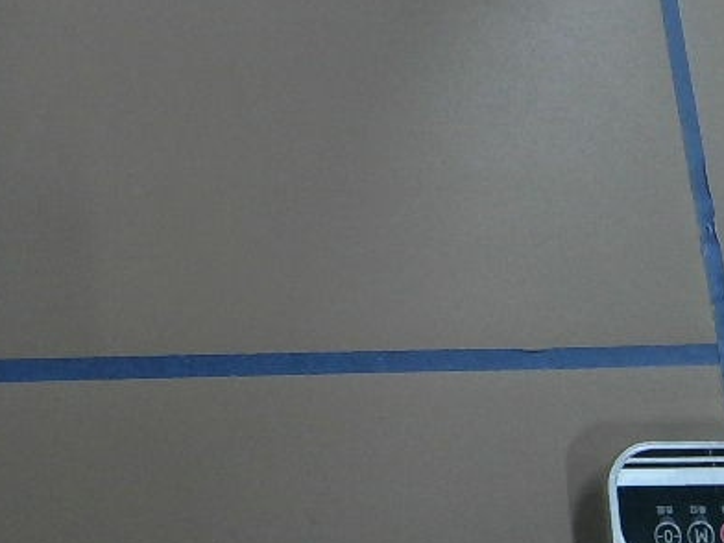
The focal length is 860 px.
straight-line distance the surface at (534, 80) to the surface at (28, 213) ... 9.9 inches
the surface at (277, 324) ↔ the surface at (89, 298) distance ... 3.3 inches
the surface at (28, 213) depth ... 15.0 inches
